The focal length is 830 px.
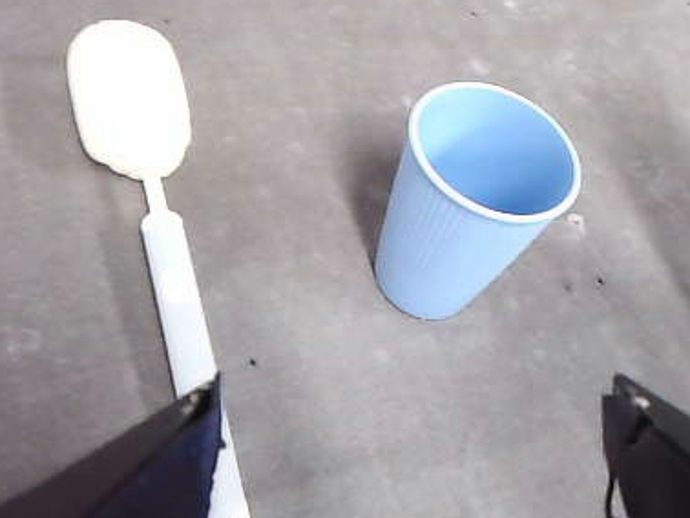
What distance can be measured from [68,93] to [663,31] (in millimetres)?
477

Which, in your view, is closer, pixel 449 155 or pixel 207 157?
pixel 449 155

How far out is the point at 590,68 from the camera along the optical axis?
62.1cm

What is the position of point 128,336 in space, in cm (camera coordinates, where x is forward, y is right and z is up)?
(39.7, -10.0, -3.6)

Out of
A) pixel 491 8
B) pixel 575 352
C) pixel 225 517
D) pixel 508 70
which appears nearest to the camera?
pixel 225 517

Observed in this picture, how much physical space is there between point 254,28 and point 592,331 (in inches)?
11.48

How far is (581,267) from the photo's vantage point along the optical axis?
49.6 cm

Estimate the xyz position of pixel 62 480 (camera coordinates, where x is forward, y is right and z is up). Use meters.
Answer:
(0.101, -0.033, -0.026)

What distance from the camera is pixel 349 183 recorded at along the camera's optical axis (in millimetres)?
489

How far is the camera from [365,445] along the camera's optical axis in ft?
1.28

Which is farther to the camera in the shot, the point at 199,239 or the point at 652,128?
the point at 652,128

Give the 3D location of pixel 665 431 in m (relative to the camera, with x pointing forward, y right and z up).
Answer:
(0.107, 0.042, -0.023)

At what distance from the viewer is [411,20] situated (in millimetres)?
599

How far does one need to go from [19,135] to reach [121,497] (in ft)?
1.29

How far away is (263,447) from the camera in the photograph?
14.94 inches

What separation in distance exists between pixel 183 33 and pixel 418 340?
25.2 cm

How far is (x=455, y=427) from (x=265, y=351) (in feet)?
0.33

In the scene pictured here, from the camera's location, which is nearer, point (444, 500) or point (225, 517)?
point (225, 517)

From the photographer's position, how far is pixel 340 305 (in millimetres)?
436

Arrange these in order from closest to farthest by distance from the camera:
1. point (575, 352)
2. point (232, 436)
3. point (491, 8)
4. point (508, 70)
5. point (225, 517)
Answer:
1. point (225, 517)
2. point (232, 436)
3. point (575, 352)
4. point (508, 70)
5. point (491, 8)

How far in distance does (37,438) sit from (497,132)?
0.26 metres

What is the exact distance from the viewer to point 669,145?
1.934ft

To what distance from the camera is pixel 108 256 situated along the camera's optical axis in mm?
421
